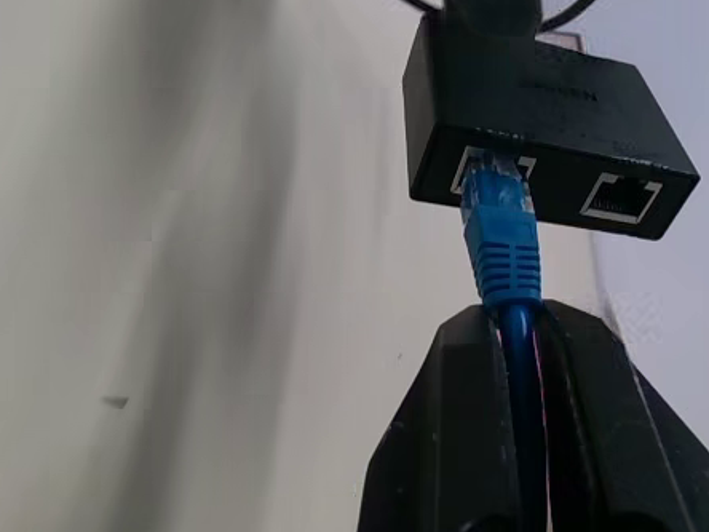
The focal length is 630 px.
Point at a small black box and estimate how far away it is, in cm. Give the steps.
Pixel: (606, 163)
Edge pixels: (404, 102), (695, 172)
Span in pixels = sqrt((695 - 404)^2 + (172 - 102)^2) = 299 px
Physical span: about 6.7 cm
Depth = focal length * physical span / span in pixels = 630 * 6.7 / 299 = 14.1 cm
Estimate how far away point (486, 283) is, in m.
0.098
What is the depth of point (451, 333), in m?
0.081
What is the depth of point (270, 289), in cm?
21.3
